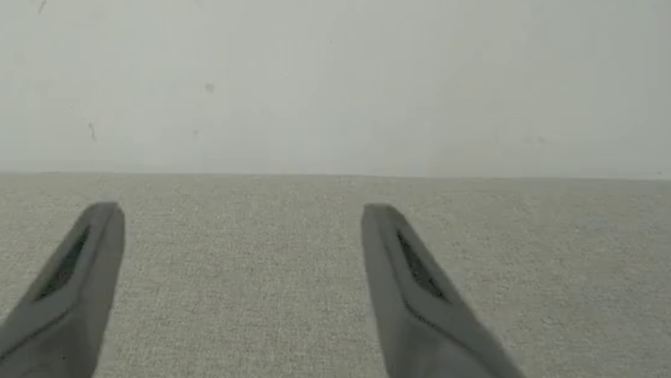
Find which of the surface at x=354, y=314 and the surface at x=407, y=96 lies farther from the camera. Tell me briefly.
It's the surface at x=407, y=96.
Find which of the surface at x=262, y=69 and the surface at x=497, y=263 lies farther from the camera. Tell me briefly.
It's the surface at x=262, y=69.
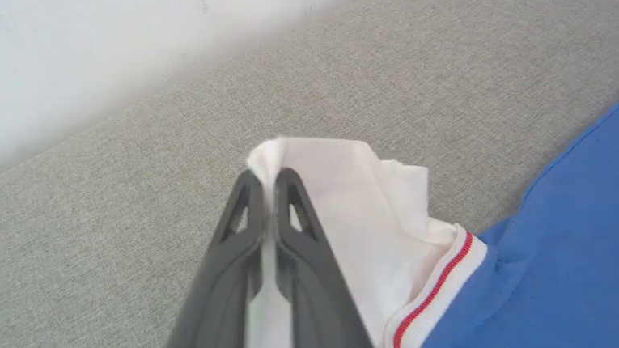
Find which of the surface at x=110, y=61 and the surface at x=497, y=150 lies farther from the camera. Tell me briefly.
It's the surface at x=110, y=61.
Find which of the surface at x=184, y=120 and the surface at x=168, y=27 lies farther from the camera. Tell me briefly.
It's the surface at x=168, y=27.
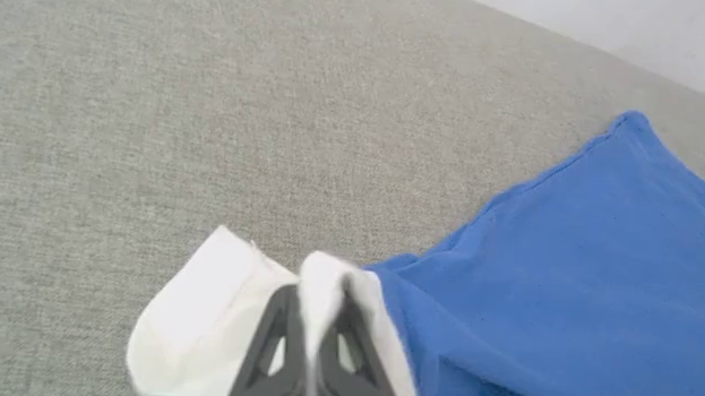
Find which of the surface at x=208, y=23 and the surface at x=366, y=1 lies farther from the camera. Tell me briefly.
It's the surface at x=366, y=1.
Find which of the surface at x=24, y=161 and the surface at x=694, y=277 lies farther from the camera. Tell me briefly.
It's the surface at x=694, y=277.
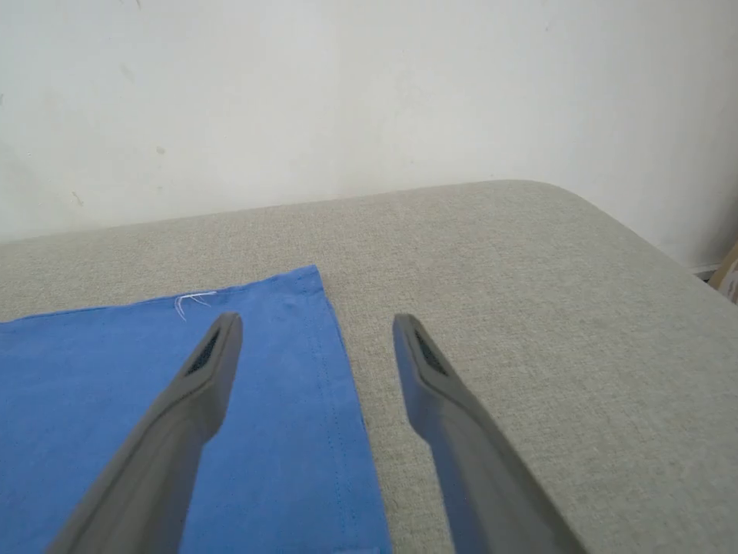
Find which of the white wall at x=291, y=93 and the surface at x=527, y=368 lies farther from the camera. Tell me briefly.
It's the white wall at x=291, y=93.
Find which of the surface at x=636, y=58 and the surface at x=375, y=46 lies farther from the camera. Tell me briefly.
It's the surface at x=636, y=58.
